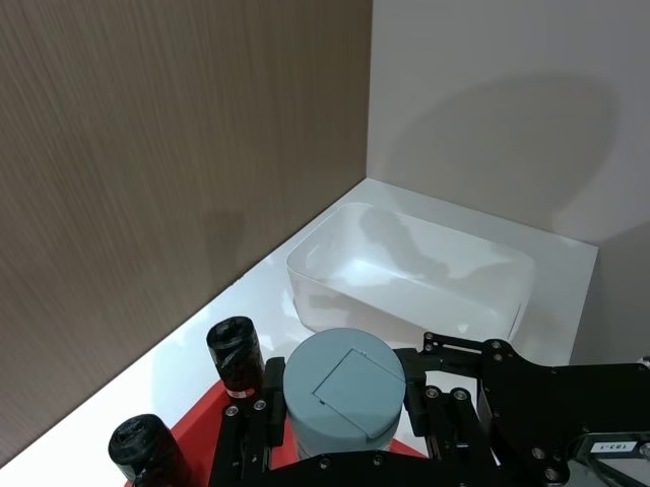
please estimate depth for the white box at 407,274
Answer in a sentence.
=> The white box at 407,274 sits about 26.7 in away.
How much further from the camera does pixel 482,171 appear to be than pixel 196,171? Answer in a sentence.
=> It's 10.0 in farther away.
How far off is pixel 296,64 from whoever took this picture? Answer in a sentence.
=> The depth is 24.8 in.
